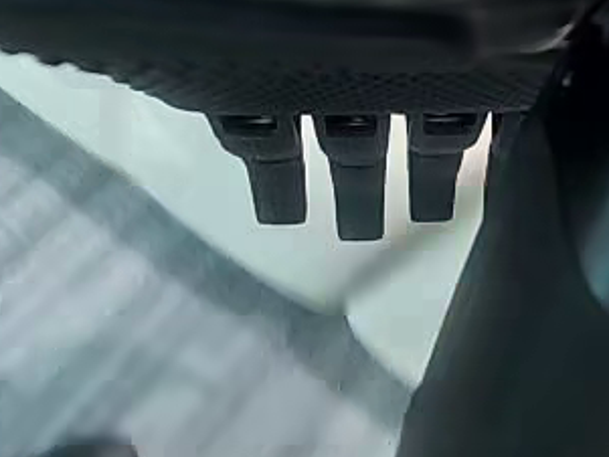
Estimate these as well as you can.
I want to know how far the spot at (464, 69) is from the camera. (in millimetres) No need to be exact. I'd say 75mm.
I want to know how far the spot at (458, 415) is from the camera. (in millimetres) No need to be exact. I'd say 80mm.
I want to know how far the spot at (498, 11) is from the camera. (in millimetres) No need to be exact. I'd say 60mm.
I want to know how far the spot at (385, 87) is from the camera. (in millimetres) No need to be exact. I'd say 84mm.
